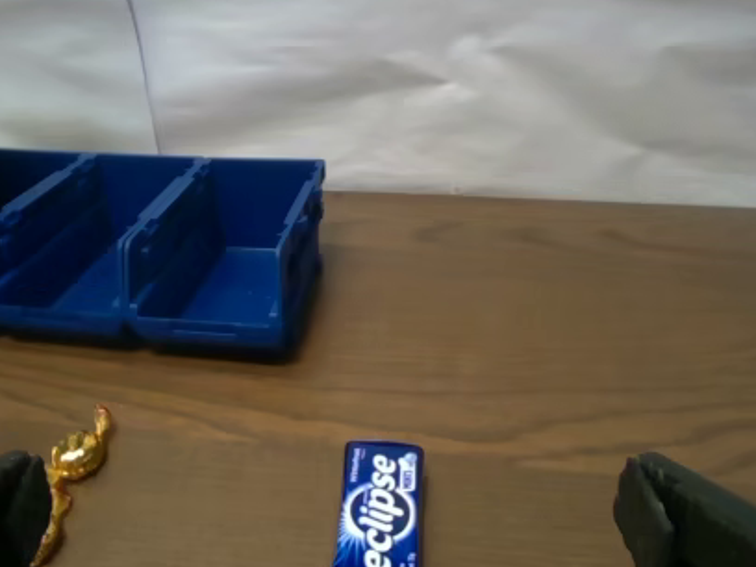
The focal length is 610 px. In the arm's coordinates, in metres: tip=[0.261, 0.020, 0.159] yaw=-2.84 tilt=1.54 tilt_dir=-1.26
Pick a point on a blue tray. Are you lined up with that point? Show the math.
Blue tray: pixel (156, 249)
Spot straight below the gripper: below the picture
Gap right in the picture ~ -0.130 m
Gap up in the picture ~ 0.274 m
Picture right, in the arm's axes = (cos(yaw), sin(yaw)) = (cos(-2.84), sin(-2.84)) = (-0.955, -0.297)
Picture up, in the arm's axes = (-sin(yaw), cos(yaw)) = (0.297, -0.955)
Move = gap right * picture right + gap up * picture up = -0.130 * (-0.955, -0.297) + 0.274 * (0.297, -0.955) = (0.206, -0.223) m
New position = tip + move = (0.261, 0.020) + (0.206, -0.223) = (0.467, -0.203) m
Distance to move = sqrt(0.206**2 + (-0.223)**2) = 0.304 m
Lined up (within 0.02 m)? 0.304 >= 0.02, so no
